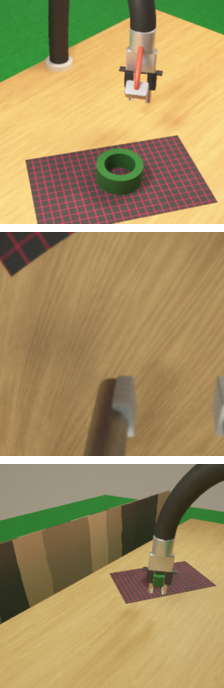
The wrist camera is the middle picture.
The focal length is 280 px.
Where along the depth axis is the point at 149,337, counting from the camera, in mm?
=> Depth: 198 mm.
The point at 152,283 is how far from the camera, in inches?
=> 6.9 in or so.
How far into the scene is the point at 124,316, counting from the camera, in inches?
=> About 7.6 in from the camera.
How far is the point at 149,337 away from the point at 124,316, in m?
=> They're about 0.024 m apart.
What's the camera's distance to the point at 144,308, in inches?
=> About 7.3 in.
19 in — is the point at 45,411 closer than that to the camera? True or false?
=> True.
